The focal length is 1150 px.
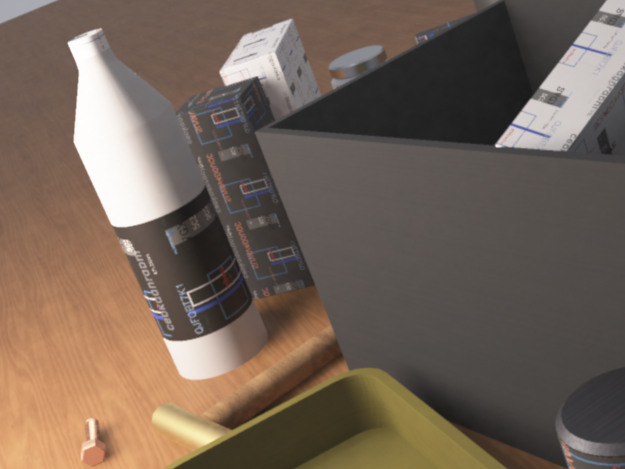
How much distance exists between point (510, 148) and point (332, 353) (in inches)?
14.83

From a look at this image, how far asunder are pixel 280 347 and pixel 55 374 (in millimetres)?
265

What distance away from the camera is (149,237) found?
38.02 inches

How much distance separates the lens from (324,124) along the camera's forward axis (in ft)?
2.820

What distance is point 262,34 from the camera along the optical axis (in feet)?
4.006

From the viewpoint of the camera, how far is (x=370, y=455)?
802 mm

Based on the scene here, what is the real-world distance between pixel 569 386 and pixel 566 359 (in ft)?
0.067

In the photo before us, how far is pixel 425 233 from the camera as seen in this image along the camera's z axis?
0.713 meters

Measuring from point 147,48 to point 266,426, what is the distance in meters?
2.194

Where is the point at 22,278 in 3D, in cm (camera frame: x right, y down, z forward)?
(-37.4, 5.7, 148.2)

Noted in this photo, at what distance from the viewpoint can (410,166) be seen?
689 mm

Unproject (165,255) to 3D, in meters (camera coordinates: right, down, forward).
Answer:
(-0.124, 0.018, 0.971)

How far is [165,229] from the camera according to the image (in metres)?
0.963

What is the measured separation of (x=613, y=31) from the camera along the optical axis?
0.640m

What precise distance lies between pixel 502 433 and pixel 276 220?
15.81 inches

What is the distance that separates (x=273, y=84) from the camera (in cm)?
112.1

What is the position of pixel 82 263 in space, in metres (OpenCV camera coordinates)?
(-0.290, 0.037, 1.449)
